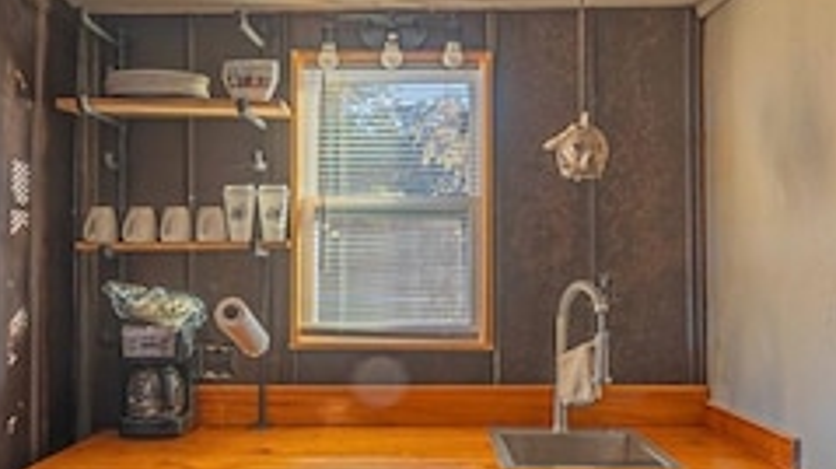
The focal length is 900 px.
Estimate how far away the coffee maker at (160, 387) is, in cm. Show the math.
Edges: (156, 324), (158, 437)
True size ≈ 35.8 cm
Apparent size = sqrt((158 - 156)^2 + (437 - 324)^2) = 113 px
Distance from the camera = focal length * true size / apparent size = 900 * 35.8 / 113 = 285.1 cm
